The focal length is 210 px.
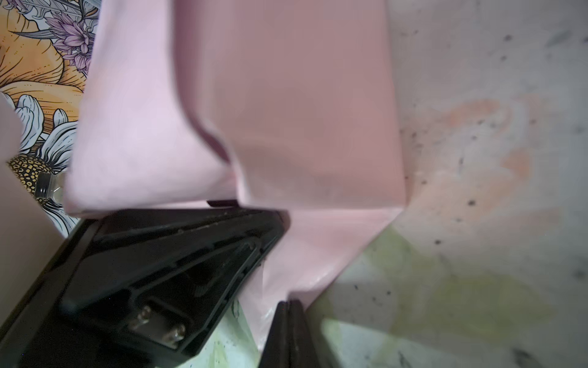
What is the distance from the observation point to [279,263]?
0.10m

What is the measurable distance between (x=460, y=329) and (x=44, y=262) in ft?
0.54

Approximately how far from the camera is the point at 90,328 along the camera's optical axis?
0.07 metres

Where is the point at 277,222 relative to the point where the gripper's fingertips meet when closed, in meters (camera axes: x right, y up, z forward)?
(-0.004, 0.038, 0.004)

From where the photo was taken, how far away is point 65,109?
0.49 m

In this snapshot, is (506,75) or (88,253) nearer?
(506,75)

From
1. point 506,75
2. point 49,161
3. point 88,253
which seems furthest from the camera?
point 49,161

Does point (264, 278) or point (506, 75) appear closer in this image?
point (506, 75)

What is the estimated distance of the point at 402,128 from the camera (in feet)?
0.25

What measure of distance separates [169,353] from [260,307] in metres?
0.04

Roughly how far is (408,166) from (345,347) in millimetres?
69

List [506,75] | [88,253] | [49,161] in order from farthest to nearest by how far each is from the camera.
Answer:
[49,161]
[88,253]
[506,75]

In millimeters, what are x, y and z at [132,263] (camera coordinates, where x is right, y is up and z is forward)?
(-59, -24, 78)

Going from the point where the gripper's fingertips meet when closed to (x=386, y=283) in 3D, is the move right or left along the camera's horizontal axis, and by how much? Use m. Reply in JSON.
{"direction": "right", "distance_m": 0.037}

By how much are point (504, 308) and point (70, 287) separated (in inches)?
5.30

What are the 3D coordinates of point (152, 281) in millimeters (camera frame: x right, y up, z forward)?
(-52, -31, 79)

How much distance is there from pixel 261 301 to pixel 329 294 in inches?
1.56

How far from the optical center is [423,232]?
0.07 metres

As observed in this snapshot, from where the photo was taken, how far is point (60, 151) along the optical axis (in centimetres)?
48.4

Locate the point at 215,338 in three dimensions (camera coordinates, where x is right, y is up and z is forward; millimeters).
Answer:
(-49, -90, 138)

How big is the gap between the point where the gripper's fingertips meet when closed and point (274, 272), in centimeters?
1.9

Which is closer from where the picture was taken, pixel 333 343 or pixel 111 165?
pixel 111 165

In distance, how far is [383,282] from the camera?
75 mm

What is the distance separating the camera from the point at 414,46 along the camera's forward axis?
0.254ft

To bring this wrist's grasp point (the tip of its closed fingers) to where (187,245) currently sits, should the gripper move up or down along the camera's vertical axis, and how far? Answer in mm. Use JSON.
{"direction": "up", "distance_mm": 31}

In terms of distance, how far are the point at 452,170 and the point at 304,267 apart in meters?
0.07

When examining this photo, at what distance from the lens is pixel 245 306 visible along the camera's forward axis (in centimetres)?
11.7
